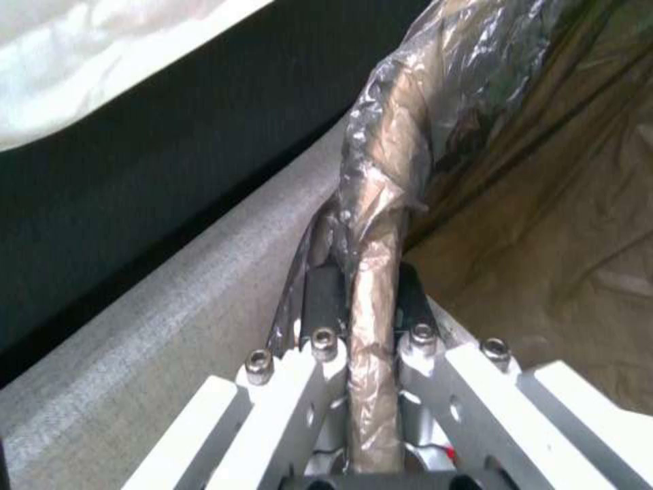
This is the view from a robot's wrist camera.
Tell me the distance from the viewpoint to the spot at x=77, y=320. 0.244 metres
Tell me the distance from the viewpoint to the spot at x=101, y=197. 0.222 metres
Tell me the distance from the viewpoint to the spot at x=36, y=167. 0.190 metres
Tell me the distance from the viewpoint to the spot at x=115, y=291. 0.256 metres
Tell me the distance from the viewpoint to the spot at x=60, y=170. 0.199 metres
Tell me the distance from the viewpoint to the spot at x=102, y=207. 0.225 metres
